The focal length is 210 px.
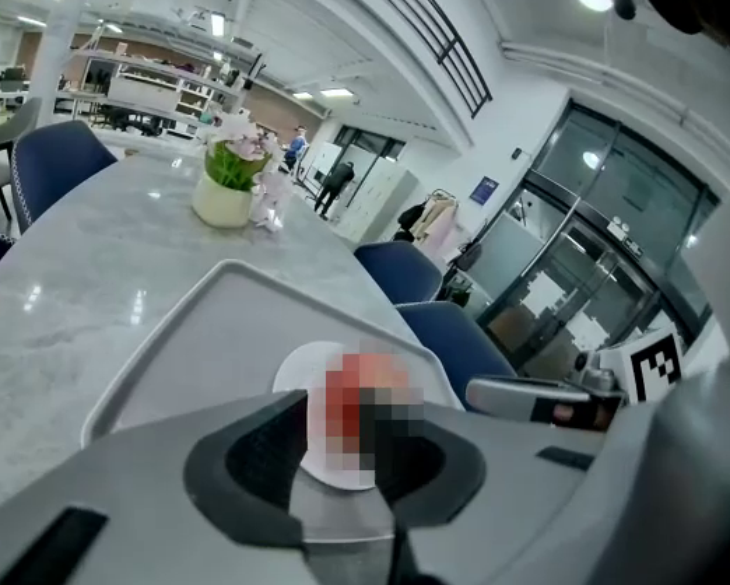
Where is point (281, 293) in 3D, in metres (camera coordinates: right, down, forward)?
(-0.115, 0.001, 0.279)

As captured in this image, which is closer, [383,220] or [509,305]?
[509,305]

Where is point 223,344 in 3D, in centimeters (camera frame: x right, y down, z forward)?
(-13.6, 5.2, 17.4)

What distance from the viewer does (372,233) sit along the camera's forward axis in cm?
417.5

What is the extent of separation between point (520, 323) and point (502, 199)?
1.93 meters

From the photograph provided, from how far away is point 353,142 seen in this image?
17.772 ft

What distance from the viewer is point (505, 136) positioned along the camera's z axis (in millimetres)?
2838

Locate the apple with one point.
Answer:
(361, 382)

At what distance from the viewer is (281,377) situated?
188 millimetres

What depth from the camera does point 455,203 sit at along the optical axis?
302.9 centimetres

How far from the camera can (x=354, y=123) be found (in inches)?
202.30

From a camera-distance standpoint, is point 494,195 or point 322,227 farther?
point 494,195

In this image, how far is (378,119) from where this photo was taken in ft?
14.20

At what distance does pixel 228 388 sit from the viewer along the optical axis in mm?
149

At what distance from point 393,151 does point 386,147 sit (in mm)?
318

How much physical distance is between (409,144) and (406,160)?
1.305 ft

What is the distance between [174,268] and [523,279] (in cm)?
387.9

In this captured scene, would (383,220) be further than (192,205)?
Yes
